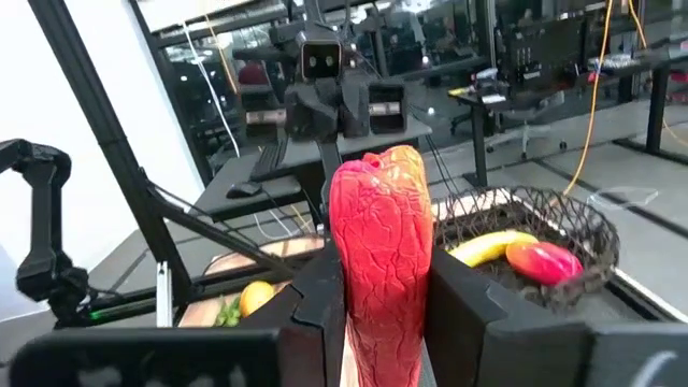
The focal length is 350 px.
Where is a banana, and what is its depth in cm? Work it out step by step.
Position in the image: (486, 249)
Endpoints: (487, 234), (496, 259)
Apparent size = √((496 - 487)² + (259 - 234)²) = 27 px
True size ≈ 4.6 cm
Distance from the camera = focal length · true size / apparent size = 350 · 4.6 / 27 = 59.6 cm
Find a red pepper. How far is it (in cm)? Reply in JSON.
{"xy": [378, 258], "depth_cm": 8.4}
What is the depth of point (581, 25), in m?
2.022
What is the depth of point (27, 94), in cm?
232.3
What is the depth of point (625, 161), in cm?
275.0
